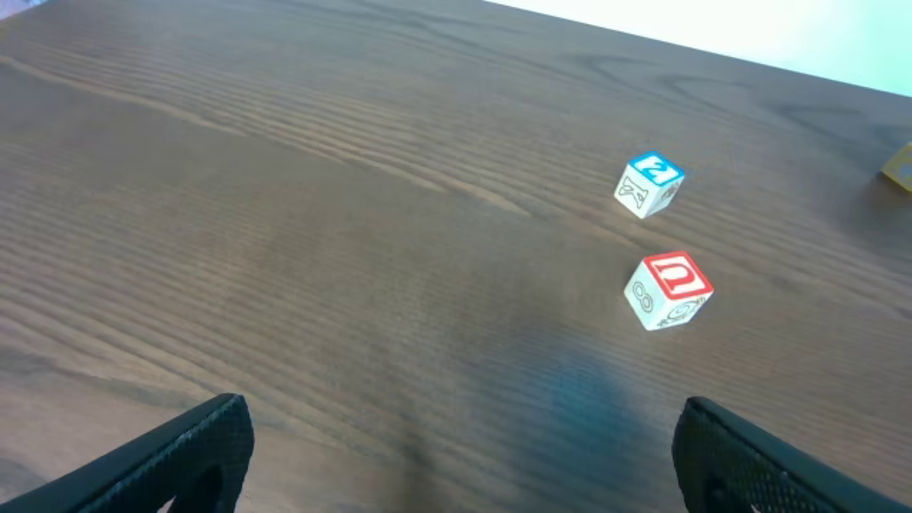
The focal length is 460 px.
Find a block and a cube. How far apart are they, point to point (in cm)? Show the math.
Block: at (670, 289), depth ≈ 24.5 cm
Cube: at (653, 177), depth ≈ 30.7 cm
Difference in the image plane ≈ 7.2 cm
Depth difference = 30.7 - 24.5 = 6.2 cm
Distance = √(difference in the image plane² + depth difference²) = √(7.2² + 6.2²) = 9.5 cm
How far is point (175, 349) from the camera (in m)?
0.229
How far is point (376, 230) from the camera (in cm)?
29.4
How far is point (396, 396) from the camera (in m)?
0.224
